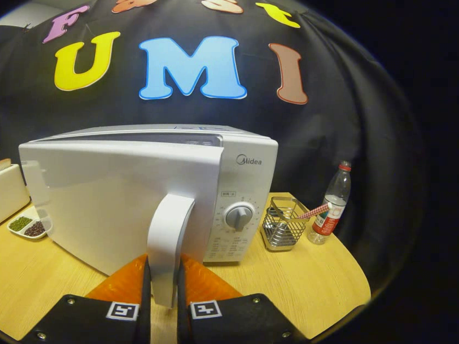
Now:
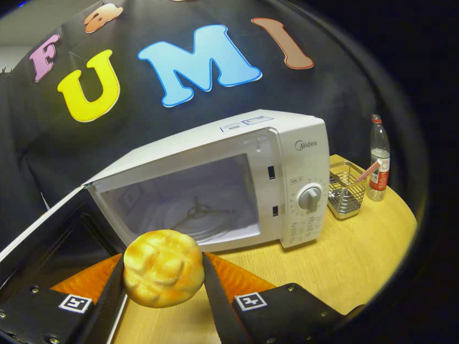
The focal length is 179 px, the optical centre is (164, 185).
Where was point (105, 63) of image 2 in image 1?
[108, 43]
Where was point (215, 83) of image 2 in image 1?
[197, 90]
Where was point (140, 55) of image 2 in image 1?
[142, 45]
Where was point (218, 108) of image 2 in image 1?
[188, 113]
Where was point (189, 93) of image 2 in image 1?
[168, 91]
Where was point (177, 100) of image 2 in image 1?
[153, 95]
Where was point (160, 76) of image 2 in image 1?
[148, 68]
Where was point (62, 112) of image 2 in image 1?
[47, 76]
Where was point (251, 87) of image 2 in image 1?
[230, 104]
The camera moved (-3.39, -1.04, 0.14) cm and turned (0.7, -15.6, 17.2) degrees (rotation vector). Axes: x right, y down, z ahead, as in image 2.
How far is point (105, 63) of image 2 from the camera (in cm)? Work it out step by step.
Same point in image 1: (108, 43)
Lens distortion: too large to triangulate
Depth by eye ≈ 50.2 cm
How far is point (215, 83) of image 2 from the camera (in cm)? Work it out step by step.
Same point in image 1: (197, 90)
Lens distortion: too large to triangulate
Depth by eye ≈ 45.6 cm
